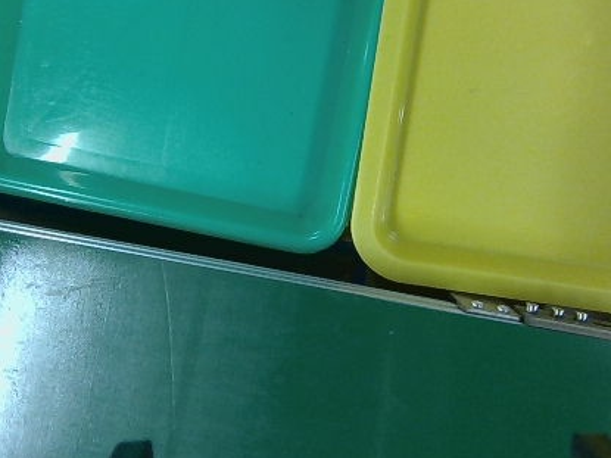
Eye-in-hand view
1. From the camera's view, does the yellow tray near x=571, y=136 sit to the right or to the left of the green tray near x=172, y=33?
right
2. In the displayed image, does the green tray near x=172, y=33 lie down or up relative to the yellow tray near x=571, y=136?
up
